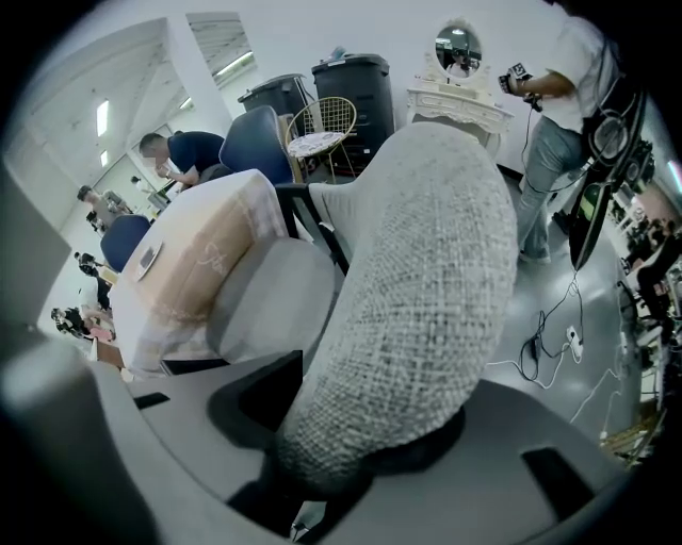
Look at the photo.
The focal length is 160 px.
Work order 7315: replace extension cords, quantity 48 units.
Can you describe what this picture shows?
A fisheye view of a bright room with a grey woven-textured object up close, a cloth-covered table, chairs, dark bins, a white vanity with a mirror, and several people.
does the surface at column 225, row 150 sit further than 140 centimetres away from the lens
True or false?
false
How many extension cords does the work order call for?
The work order calls for 48 units.
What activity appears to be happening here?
Unclear; people working around a room
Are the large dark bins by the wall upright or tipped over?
The bins are standing upright.
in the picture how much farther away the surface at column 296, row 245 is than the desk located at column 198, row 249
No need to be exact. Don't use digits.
twenty-one centimetres
